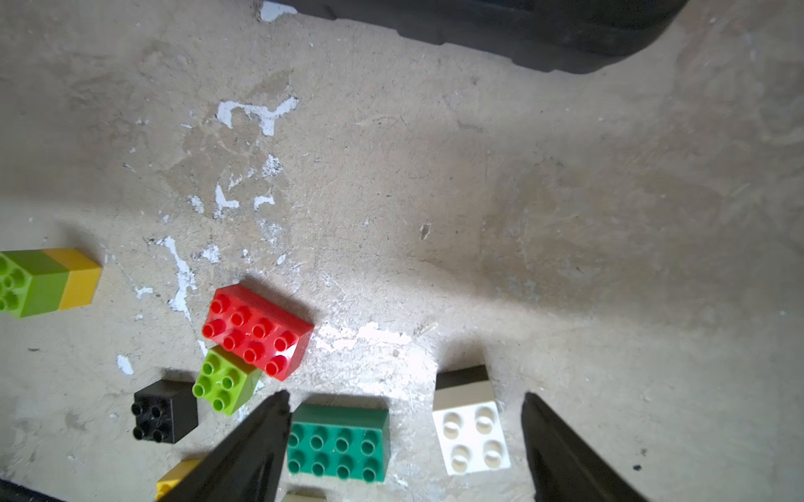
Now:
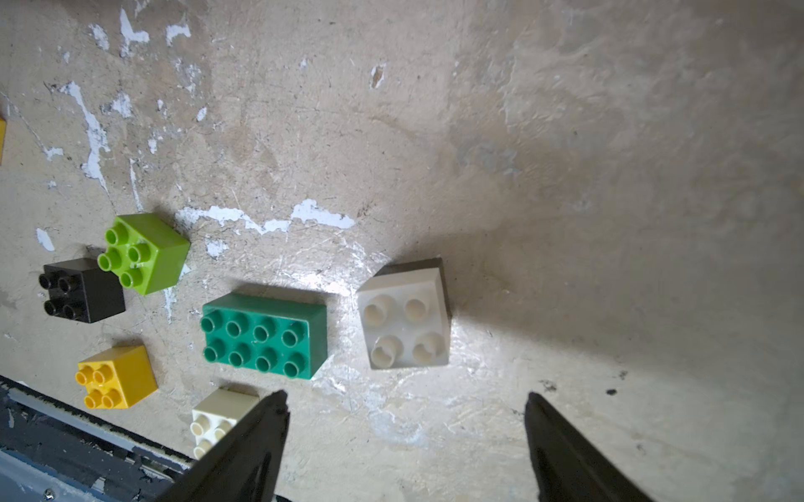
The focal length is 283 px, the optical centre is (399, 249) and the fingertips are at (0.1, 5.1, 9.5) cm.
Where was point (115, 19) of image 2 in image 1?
[211, 191]
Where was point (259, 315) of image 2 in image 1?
[337, 427]
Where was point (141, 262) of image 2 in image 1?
[232, 388]
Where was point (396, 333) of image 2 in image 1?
[465, 443]
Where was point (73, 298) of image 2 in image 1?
[160, 422]
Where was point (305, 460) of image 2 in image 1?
out of view
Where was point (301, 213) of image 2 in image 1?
[365, 333]
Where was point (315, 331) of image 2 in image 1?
[384, 436]
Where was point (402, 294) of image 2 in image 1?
[470, 413]
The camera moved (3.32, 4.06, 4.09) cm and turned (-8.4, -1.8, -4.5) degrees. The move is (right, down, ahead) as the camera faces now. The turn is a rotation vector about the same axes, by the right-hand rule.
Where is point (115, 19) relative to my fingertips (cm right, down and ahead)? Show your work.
Same point in image 1: (211, 191)
Lens distortion: small, but non-square pixels can throw off triangulation
Estimated depth ≈ 15.4 cm
Right of the camera ≈ -15.5 cm
Down from the camera ≈ -11.7 cm
Offset = (right, down, depth) − fingertips = (-15.5, -11.7, 15.4) − (0.1, 5.1, 9.5) = (-15.6, -16.8, 5.9) cm
Between the fingers? no
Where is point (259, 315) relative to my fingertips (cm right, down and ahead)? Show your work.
Same point in image 1: (337, 427)
Lens distortion: small
Without the rotation = (337, 427) rotated by (8.4, 1.8, 4.5) degrees = (339, 368)
Parallax in x = 339 − 259 = 80 px
Pixels from centre = 339 − 399 = -60 px
Depth = (focal length × move right − pixels from centre × move ahead) ÷ parallax = (283 × 3.32 − (-60) × 4.09) ÷ 80 = (939.56 − (-245.4)) ÷ 80 = 1184.96 ÷ 80 = 14.8 cm
Right of the camera ≈ -7.4 cm
Down from the camera ≈ 3.2 cm
Offset = (right, down, depth) − fingertips = (-7.4, 3.2, 14.8) − (0.1, 5.1, 9.5) = (-7.5, -1.9, 5.3) cm
Between the fingers? no
